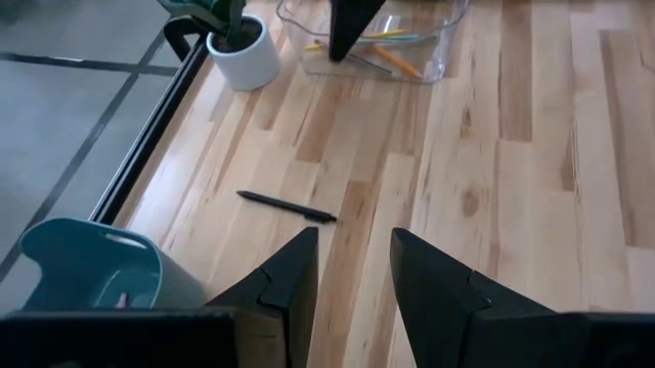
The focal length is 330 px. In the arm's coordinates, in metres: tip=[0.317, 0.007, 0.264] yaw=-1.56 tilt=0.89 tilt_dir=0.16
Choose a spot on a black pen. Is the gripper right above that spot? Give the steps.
Black pen: pixel (314, 215)
Where the gripper would land: (387, 336)
Gap right in the picture: about -0.078 m
Gap up in the picture: about 0.141 m
Picture right, in the arm's axes = (cos(yaw), sin(yaw)) = (cos(-1.56), sin(-1.56)) = (0.011, -1.000)
Picture up, in the arm's axes = (-sin(yaw), cos(yaw)) = (1.000, 0.011)
Move = gap right * picture right + gap up * picture up = -0.078 * (0.011, -1.000) + 0.141 * (1.000, 0.011) = (0.140, 0.080) m
New position = tip + move = (0.317, 0.007) + (0.140, 0.080) = (0.457, 0.087) m
Length of the move = sqrt(0.140^2 + 0.080^2) = 0.161 m
Lined up (within 0.02 m)? 0.161 >= 0.02, so no
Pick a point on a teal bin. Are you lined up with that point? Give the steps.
Teal bin: pixel (103, 265)
Where the gripper would land: (387, 336)
Gap right in the picture: about -0.345 m
Gap up in the picture: about 0.083 m
Picture right, in the arm's axes = (cos(yaw), sin(yaw)) = (cos(-1.56), sin(-1.56)) = (0.011, -1.000)
Picture up, in the arm's axes = (-sin(yaw), cos(yaw)) = (1.000, 0.011)
Move = gap right * picture right + gap up * picture up = -0.345 * (0.011, -1.000) + 0.083 * (1.000, 0.011) = (0.079, 0.346) m
New position = tip + move = (0.317, 0.007) + (0.079, 0.346) = (0.396, 0.353) m
Length of the move = sqrt(0.079^2 + 0.346^2) = 0.355 m
Lined up (within 0.02 m)? 0.355 >= 0.02, so no
